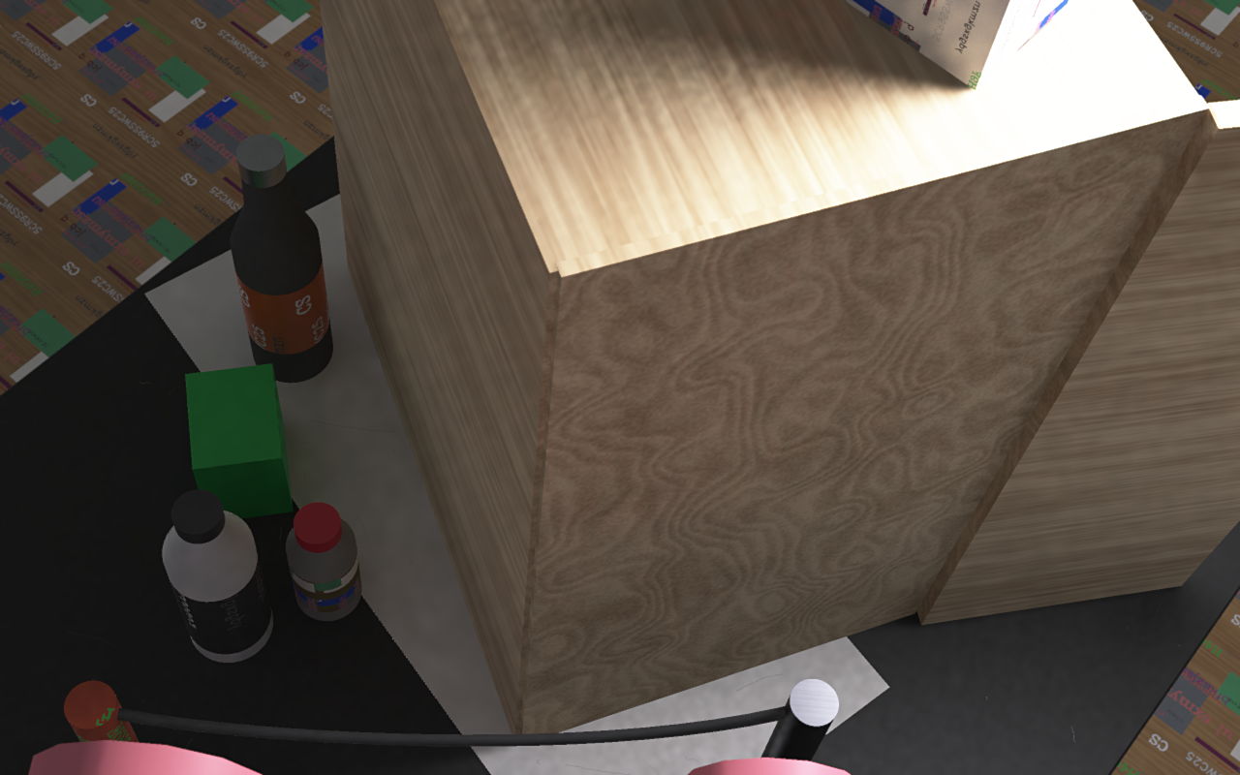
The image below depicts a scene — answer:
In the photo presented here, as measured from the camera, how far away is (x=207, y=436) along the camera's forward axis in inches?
43.29

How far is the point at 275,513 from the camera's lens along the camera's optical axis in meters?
1.162

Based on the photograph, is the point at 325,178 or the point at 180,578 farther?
the point at 325,178

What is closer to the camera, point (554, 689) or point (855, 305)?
point (855, 305)

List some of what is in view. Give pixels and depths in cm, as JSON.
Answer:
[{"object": "bottle", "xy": [279, 267], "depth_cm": 109.8}]

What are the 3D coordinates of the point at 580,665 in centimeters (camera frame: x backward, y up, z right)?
(-100.0, -17.0, -2.4)

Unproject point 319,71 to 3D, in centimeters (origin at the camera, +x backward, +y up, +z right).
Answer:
(-258.9, 50.0, -47.6)

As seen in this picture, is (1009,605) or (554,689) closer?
(554,689)

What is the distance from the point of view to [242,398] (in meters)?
1.117

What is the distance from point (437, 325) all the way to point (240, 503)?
29.0 centimetres

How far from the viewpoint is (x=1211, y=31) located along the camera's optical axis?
279.4 centimetres

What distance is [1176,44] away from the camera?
2.772 meters

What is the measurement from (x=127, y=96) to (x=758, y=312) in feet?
6.701

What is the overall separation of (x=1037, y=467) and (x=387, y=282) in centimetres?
42.9

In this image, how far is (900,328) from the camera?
0.773 m

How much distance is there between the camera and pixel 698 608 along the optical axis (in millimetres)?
993

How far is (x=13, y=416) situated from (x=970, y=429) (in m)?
0.693

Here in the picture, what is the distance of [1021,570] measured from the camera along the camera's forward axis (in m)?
1.099
